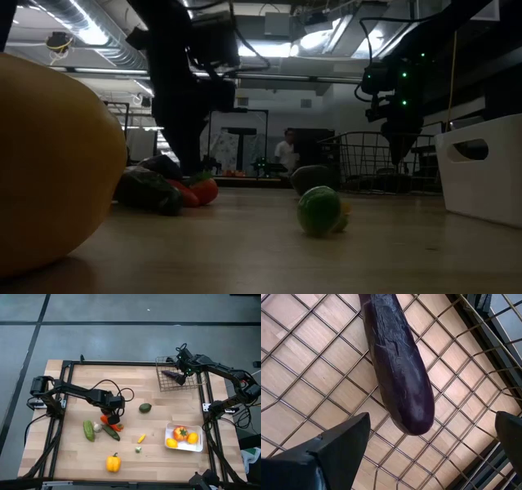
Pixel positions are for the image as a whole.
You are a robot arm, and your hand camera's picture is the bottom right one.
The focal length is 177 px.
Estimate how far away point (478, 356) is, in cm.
19.6
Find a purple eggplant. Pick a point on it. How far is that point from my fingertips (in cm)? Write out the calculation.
Where the fingertips would meet: at (429, 422), depth ≈ 10.9 cm
Purple eggplant: at (400, 370), depth ≈ 14.0 cm
Forward = object depth - fingertip depth = 14.0 - 10.9 = 3.1 cm
Right of the fingertips ≈ -2.0 cm
Down from the fingertips ≈ -3.6 cm
Straight-line distance = √(forward² + right² + down²) = √(3.1² + (-2.0)² + (-3.6)²) = 5.2 cm
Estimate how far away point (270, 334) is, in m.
0.146
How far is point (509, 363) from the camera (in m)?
0.188
